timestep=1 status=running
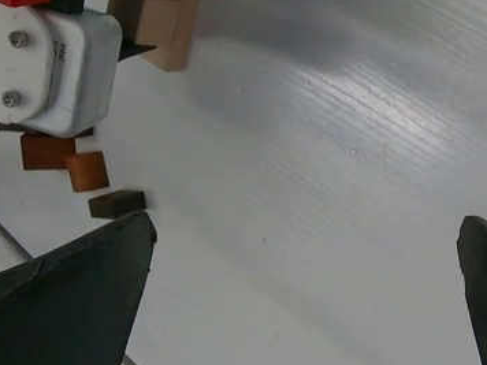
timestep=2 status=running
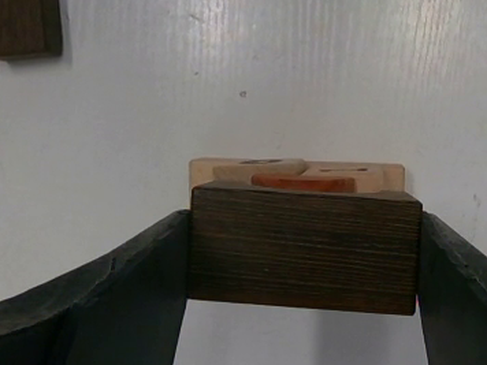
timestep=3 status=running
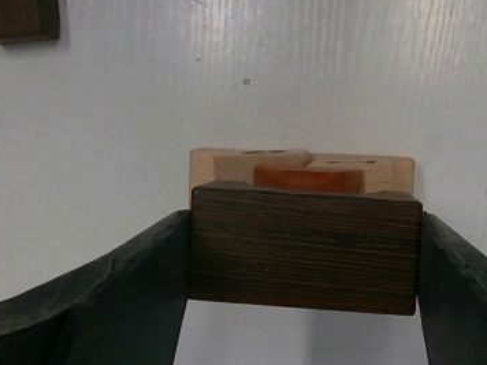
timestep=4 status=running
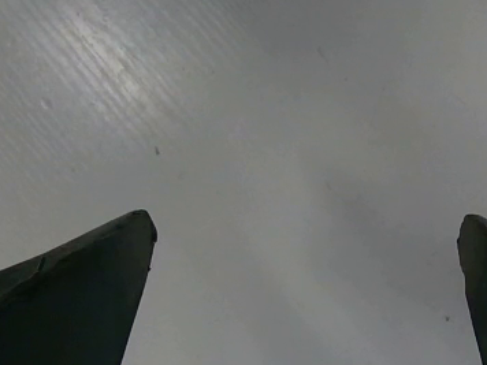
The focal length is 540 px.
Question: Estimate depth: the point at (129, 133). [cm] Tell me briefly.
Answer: 26.3 centimeters.

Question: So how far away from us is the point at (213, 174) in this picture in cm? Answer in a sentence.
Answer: The camera is 26.1 centimeters from the point at (213, 174).

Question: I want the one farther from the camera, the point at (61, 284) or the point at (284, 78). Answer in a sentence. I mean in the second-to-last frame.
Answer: That would be the point at (284, 78).

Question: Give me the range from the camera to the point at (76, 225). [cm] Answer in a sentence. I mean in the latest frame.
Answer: That's 27.6 centimeters.

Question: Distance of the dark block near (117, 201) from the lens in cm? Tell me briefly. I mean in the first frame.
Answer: Around 41.1 centimeters.

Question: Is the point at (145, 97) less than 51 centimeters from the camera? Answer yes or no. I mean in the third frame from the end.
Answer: yes

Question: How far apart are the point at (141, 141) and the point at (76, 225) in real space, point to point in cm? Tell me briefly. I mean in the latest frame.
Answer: Somewhere around 5.4 centimeters.

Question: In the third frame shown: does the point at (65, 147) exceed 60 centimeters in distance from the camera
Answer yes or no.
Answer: no

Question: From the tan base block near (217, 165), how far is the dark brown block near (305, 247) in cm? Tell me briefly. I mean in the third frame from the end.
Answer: Around 9.6 centimeters, point to point.

